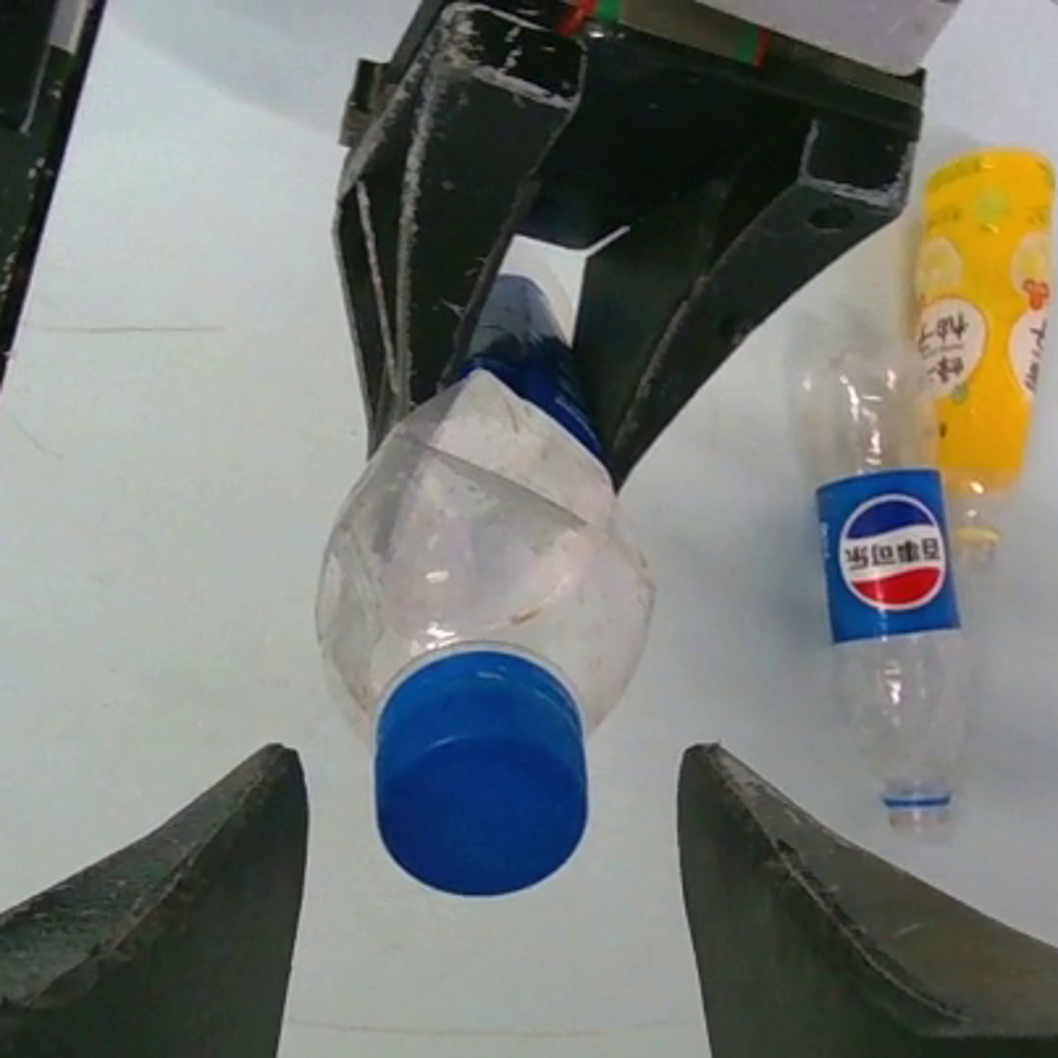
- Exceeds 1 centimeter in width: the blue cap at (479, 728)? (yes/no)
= yes
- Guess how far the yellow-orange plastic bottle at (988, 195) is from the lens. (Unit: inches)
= 22.4
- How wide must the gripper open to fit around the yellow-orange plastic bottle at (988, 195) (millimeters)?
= 56
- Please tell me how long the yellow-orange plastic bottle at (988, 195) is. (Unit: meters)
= 0.211
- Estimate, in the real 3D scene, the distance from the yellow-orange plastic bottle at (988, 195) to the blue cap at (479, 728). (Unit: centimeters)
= 54.3
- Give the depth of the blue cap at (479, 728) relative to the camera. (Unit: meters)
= 0.149
